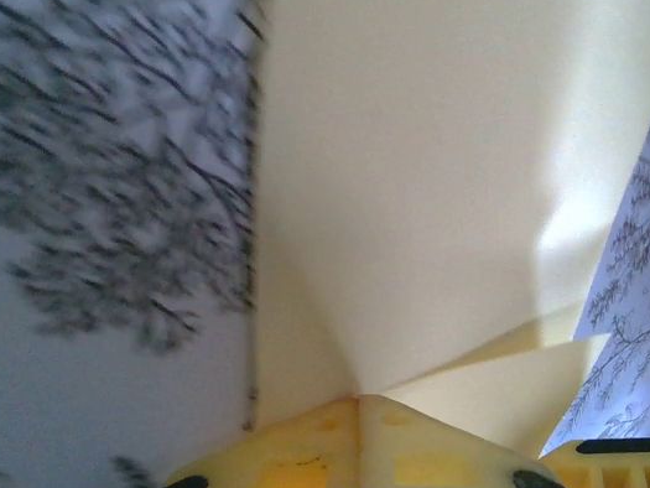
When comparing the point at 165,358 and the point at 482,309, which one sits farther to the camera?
the point at 482,309

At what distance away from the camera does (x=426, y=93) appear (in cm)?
7.1

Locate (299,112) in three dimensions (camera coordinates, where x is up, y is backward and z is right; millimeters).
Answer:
(18, -65, -3)

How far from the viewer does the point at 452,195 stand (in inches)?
3.22

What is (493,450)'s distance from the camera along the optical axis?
0.223ft

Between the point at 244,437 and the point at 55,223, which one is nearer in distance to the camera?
the point at 55,223

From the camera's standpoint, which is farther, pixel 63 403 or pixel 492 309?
pixel 492 309

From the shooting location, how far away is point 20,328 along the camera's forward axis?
0.182 ft

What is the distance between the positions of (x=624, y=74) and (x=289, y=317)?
97 mm

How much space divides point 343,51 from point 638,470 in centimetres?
14.1

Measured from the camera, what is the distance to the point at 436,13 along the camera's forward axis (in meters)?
0.07

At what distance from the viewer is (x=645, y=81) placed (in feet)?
0.39

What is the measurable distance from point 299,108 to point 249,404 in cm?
4.7

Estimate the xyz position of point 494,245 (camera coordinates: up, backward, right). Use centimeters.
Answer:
(0.0, -9.3, 3.3)

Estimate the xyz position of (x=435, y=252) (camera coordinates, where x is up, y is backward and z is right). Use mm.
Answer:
(-1, -85, 20)

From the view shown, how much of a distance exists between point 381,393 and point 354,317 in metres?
0.02

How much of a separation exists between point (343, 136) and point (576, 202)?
65 millimetres

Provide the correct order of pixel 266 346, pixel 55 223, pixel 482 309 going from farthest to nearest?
pixel 482 309, pixel 266 346, pixel 55 223

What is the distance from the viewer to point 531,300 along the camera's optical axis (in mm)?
108

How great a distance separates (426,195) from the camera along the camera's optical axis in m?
0.08

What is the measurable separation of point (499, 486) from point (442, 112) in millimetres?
53

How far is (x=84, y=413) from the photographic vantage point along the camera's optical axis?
63 millimetres

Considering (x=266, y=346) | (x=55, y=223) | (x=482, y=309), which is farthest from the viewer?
(x=482, y=309)
